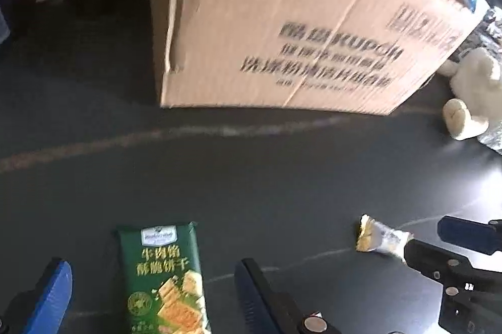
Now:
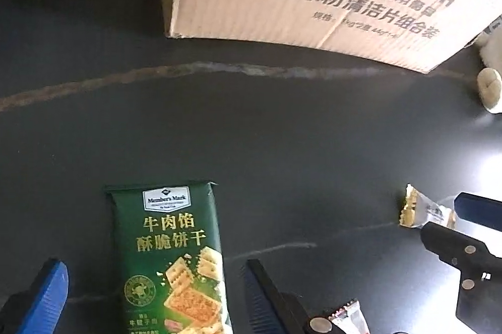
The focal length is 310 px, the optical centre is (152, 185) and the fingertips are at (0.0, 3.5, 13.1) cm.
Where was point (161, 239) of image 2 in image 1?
[155, 265]
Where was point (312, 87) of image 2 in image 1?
[280, 141]
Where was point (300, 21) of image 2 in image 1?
[265, 88]
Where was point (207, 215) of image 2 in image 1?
[190, 247]
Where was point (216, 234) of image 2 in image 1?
[197, 261]
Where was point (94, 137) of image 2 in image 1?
[103, 189]
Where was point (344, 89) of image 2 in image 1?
[308, 139]
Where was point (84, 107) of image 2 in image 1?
[93, 164]
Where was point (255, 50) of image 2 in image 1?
[230, 113]
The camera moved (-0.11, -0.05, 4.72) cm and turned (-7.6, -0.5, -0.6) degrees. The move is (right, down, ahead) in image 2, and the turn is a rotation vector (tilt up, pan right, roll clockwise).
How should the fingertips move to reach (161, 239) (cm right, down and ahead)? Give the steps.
Same point in image 1: (155, 265)
Lens distortion: too large to triangulate
Depth by eye ~ 13.4 cm
Right of the camera = (x - centre x) * depth / focal length = (161 - 152) * 13.4 / 310 = 0.4 cm
Down from the camera = (y - centre y) * depth / focal length = (239 - 185) * 13.4 / 310 = 2.3 cm
Offset = (right, down, depth) - fingertips = (0.4, 2.3, 13.4) - (0.0, 3.5, 13.1) = (0.4, -1.2, 0.3) cm
Is that point where the fingertips would close? maybe
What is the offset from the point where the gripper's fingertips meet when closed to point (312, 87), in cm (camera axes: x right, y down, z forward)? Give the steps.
Same point in image 1: (280, 141)
Lens distortion: too large to triangulate
Depth by eye ~ 16.8 cm
Right of the camera ~ 10.0 cm
Down from the camera ~ -6.1 cm
Offset = (right, down, depth) - fingertips = (10.0, -6.1, 16.8) - (0.0, 3.5, 13.1) = (10.0, -9.6, 3.7) cm
Is that point where the fingertips would close? no
